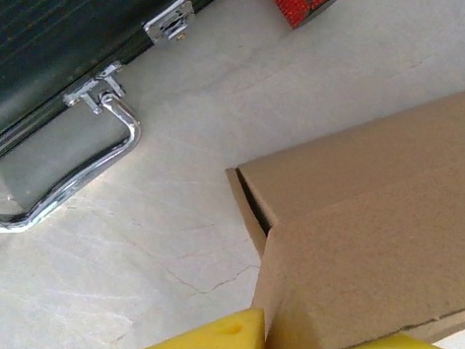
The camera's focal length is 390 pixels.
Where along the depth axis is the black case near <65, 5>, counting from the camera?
Around 16.3 cm
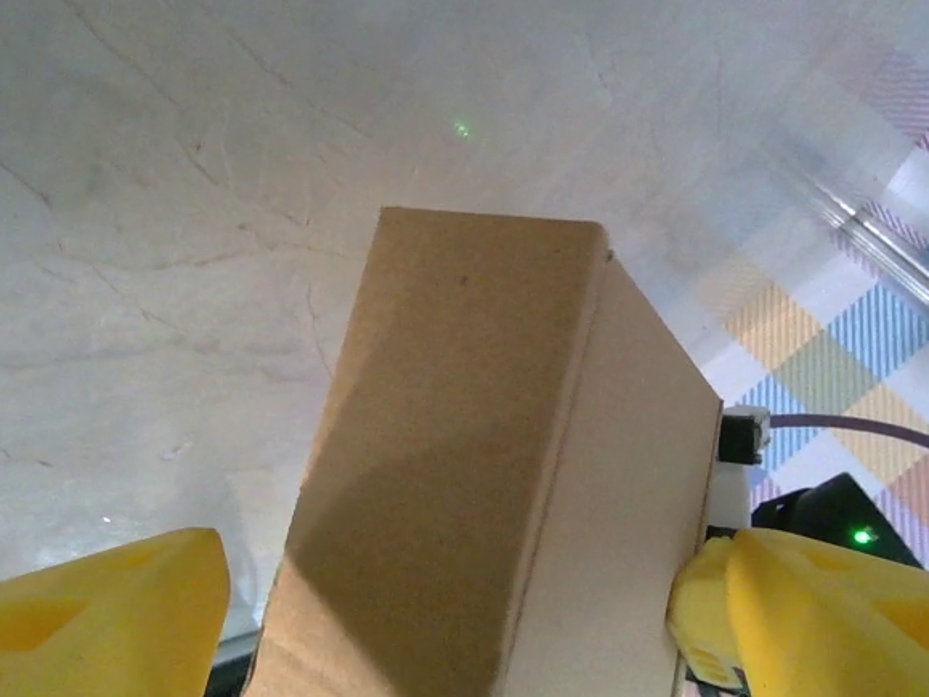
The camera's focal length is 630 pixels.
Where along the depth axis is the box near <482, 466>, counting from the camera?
Around 8.8 cm
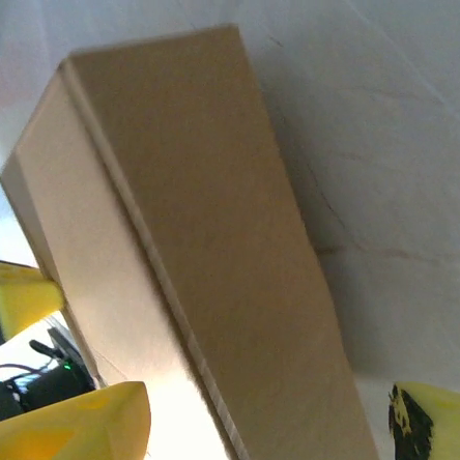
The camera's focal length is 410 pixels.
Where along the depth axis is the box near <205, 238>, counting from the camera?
Around 9.4 cm
